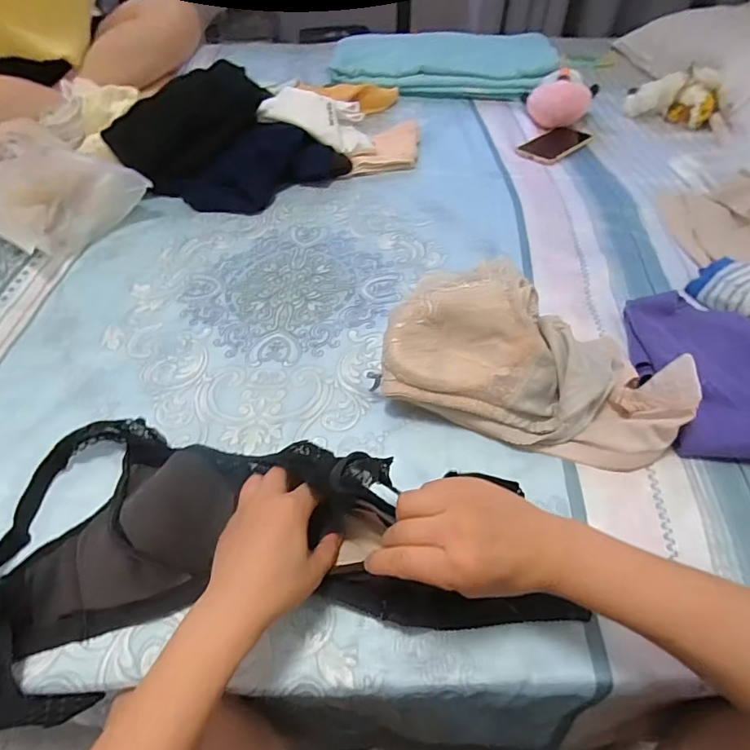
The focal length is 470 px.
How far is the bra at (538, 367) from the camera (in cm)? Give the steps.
Edge pixels: (396, 308), (689, 423)
Physical size ≈ 31.9 cm
Size in pixels = √((689 - 396)² + (423 - 308)²) = 315 px
Depth = focal length · physical size / size in pixels = 470 · 31.9 / 315 = 47.6 cm
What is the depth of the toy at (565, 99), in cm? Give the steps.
Edge pixels: (534, 124), (582, 79)
Physical size ≈ 12.8 cm
Size in pixels = √((582 - 534)² + (124 - 79)²) = 66 px
Depth = focal length · physical size / size in pixels = 470 · 12.8 / 66 = 91.2 cm
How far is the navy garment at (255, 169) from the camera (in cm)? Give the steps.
Edge pixels: (186, 203), (325, 144)
Physical size ≈ 24.3 cm
Size in pixels = √((325 - 186)² + (203 - 144)²) = 151 px
Depth = focal length · physical size / size in pixels = 470 · 24.3 / 151 = 75.6 cm
